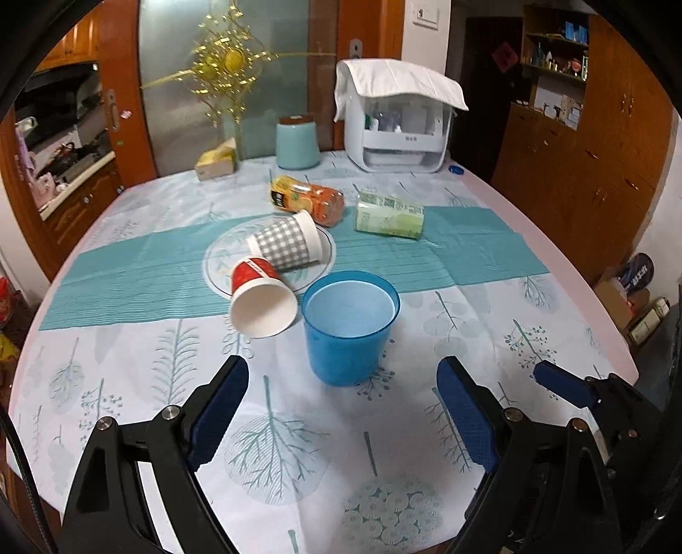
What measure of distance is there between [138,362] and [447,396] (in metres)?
0.325

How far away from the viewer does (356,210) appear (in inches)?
15.25

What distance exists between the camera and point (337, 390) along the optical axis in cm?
24.2

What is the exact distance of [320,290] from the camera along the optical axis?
0.207 meters

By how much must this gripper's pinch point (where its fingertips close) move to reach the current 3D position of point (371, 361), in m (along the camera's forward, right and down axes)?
(0.086, 0.028, 0.026)

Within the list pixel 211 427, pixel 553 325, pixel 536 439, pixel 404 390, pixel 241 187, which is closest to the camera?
pixel 536 439

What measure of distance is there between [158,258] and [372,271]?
35.6 centimetres

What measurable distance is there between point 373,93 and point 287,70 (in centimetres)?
34.4

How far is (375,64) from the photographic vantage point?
42.2 cm

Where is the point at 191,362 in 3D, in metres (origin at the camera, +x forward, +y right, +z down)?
(0.251, -0.165, 0.081)

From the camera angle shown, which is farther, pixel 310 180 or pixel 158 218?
pixel 310 180

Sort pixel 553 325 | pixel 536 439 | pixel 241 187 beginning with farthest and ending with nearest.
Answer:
pixel 241 187 > pixel 553 325 > pixel 536 439

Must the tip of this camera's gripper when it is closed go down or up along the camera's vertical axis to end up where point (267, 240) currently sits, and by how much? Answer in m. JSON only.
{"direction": "up", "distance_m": 0.096}

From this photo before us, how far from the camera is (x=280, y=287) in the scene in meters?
0.252

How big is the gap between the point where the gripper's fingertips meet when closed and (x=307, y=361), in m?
0.142

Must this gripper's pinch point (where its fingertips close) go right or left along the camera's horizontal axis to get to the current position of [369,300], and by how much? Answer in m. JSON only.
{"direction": "right", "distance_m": 0.024}

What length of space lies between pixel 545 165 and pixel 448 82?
1.568m

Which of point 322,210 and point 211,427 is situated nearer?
point 211,427

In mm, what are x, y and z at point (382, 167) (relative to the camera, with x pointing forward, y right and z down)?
(620, 112, -315)

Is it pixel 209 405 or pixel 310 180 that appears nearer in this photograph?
pixel 209 405

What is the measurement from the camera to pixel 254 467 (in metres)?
0.184

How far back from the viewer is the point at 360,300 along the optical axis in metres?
0.204

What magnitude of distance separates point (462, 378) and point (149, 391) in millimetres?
297

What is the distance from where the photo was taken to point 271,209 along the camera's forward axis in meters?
0.473

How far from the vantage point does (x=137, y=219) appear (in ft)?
1.530

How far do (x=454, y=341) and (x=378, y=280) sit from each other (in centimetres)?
14.6

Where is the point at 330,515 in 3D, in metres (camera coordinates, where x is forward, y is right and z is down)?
(0.158, -0.007, 0.187)
